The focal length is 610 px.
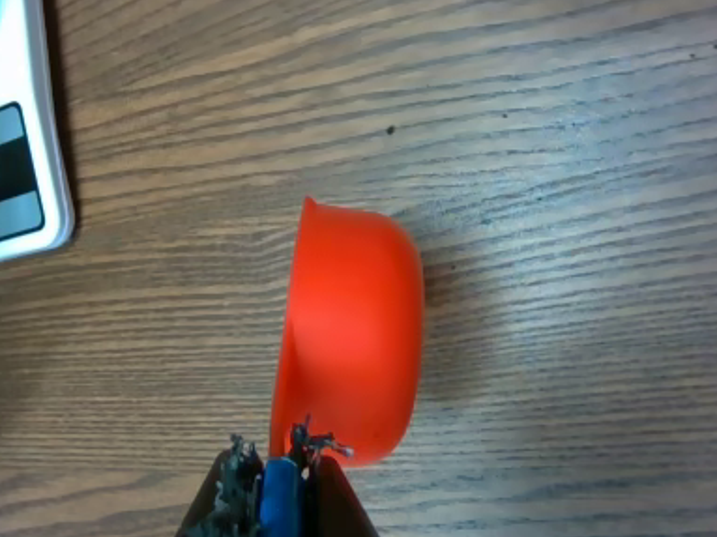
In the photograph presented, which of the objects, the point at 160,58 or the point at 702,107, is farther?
the point at 160,58

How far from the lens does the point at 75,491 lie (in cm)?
25.5

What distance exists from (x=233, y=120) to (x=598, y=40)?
129 millimetres

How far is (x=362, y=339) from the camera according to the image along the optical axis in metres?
0.130

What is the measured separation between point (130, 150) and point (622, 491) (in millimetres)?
218

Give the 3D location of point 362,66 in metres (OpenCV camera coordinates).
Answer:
(0.001, -0.072, 0.217)

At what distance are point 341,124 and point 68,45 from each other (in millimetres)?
140

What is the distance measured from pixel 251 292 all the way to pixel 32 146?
0.114 meters

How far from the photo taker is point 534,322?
199 millimetres

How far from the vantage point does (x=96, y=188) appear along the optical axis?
255 millimetres

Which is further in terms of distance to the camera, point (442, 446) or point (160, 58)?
point (160, 58)

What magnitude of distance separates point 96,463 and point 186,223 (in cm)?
11.2

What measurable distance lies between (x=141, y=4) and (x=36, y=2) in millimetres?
47

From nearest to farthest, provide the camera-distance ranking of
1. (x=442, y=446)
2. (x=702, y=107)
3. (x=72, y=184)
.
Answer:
(x=702, y=107)
(x=442, y=446)
(x=72, y=184)

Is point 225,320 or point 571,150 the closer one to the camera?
point 571,150

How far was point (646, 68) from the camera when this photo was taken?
0.190 meters

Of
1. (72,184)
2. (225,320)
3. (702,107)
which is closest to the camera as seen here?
(702,107)

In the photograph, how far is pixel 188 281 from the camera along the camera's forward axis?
23.9 cm

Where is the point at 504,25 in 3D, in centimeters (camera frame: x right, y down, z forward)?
(4.7, -7.9, 20.3)

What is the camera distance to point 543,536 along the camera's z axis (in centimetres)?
19.7

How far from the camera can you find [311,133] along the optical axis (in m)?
0.223

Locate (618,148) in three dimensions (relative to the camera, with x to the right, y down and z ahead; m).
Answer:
(0.078, -0.036, 0.192)

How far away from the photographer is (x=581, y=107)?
7.68 inches
